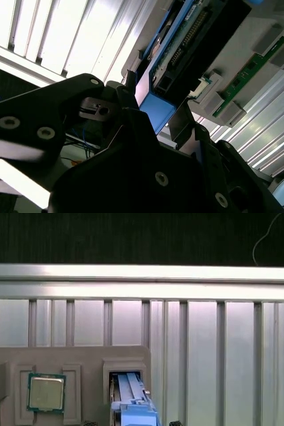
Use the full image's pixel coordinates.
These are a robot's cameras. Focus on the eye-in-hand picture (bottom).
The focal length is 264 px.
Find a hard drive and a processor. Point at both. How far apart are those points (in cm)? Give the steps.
Hard drive: pixel (135, 418), depth ≈ 11.4 cm
Processor: pixel (45, 393), depth ≈ 25.3 cm
Offset in the image plane ≈ 8.2 cm
Depth offset = 25.3 - 11.4 = 13.9 cm
Total distance = √(offset in the image plane² + depth offset²) = √(8.2² + 13.9²) = 16.1 cm
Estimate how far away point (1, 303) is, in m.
0.274
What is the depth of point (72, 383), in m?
0.257
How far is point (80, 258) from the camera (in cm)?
107.1
